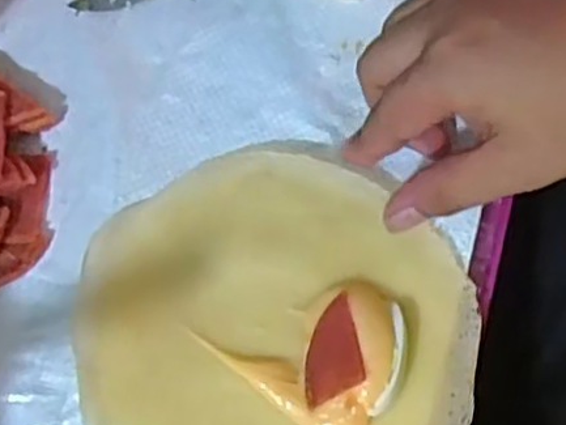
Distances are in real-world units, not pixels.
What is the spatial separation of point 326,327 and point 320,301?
15 millimetres

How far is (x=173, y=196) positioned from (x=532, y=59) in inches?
6.66

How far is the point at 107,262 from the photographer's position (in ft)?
1.220

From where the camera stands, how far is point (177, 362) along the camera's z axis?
36.3 cm

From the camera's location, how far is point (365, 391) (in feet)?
1.121

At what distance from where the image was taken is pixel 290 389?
0.355 metres

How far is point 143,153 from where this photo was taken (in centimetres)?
39.2

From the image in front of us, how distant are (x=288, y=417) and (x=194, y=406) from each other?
0.040 meters

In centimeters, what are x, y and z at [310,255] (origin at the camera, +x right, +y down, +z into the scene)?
(1.3, 1.9, 37.3)

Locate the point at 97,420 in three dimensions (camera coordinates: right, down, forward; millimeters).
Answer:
(-78, 88, 358)

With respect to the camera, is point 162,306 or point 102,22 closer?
point 162,306

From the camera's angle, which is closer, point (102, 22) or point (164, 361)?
point (164, 361)

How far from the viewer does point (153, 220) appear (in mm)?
377

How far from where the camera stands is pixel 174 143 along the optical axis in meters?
0.394

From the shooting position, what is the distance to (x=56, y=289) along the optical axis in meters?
0.381

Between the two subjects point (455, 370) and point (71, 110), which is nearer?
point (455, 370)

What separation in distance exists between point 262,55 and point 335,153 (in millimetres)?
59

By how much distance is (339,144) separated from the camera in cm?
38.5

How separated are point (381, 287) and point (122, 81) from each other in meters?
0.154

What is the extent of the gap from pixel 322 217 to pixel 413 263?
4.6cm

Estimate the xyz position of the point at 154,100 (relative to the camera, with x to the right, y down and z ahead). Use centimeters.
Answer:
(-5.9, -5.1, 40.1)
